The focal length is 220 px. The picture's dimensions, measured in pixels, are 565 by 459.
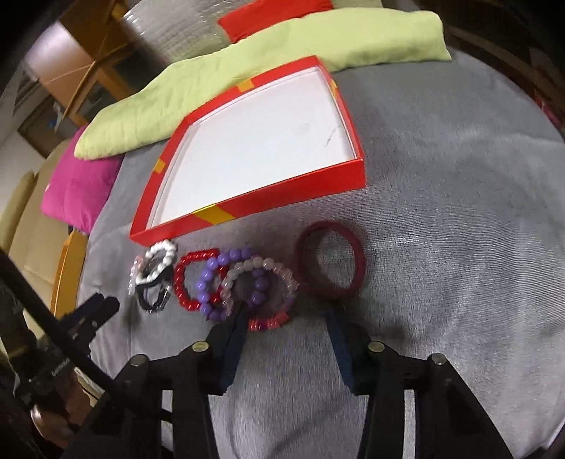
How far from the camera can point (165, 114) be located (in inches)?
12.55

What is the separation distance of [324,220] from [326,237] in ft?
0.045

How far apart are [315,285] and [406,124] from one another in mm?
179

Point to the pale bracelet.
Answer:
(261,272)

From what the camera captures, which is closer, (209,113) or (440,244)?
(440,244)

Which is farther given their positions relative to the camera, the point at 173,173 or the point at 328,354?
the point at 173,173

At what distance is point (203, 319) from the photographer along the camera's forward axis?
6.14 inches

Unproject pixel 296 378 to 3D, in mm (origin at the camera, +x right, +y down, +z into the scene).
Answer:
(6, 79, 116)

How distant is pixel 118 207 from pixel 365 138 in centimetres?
47.1

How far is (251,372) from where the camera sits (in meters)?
0.127

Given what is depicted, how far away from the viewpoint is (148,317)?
188mm

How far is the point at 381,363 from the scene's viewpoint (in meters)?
0.066

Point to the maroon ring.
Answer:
(332, 261)

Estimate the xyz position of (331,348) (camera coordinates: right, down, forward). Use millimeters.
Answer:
(26, 59, 115)

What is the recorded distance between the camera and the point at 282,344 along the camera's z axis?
12.7cm

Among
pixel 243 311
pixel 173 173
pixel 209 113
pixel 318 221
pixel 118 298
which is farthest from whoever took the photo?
pixel 209 113

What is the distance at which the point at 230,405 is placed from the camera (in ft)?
0.400

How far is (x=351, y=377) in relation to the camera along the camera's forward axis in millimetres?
68

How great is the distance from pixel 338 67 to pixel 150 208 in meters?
0.353
